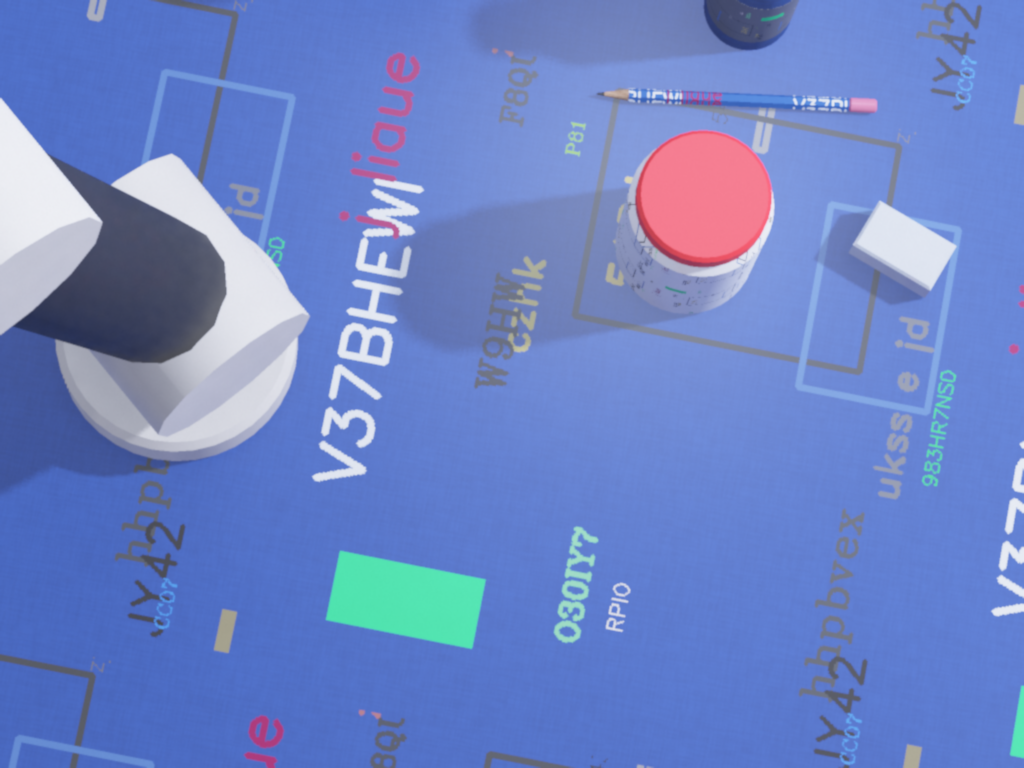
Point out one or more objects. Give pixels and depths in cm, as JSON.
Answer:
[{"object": "pencil", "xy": [744, 100], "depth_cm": 196.6}]

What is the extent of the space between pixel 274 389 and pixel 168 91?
0.17 m

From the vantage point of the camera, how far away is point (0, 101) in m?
1.39

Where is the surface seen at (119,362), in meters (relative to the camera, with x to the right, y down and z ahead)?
(-0.184, -0.010, 1.792)

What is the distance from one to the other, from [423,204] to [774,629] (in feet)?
0.92

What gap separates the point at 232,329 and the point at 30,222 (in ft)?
1.42

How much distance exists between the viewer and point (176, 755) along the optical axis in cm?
189.4

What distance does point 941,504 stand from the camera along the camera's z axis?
1.94m

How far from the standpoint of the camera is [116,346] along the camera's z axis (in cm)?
167.4

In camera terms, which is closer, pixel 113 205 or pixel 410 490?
pixel 113 205

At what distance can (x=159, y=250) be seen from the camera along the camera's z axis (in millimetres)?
1636

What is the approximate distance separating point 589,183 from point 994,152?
211 millimetres

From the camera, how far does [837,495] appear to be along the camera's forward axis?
1.94m

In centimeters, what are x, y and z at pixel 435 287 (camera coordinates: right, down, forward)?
(-3.9, -4.9, 194.6)

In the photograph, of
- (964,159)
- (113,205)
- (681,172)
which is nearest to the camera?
(113,205)

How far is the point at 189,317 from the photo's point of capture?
171.9 centimetres

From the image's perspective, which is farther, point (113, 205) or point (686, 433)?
point (686, 433)

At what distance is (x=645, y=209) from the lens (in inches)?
72.62
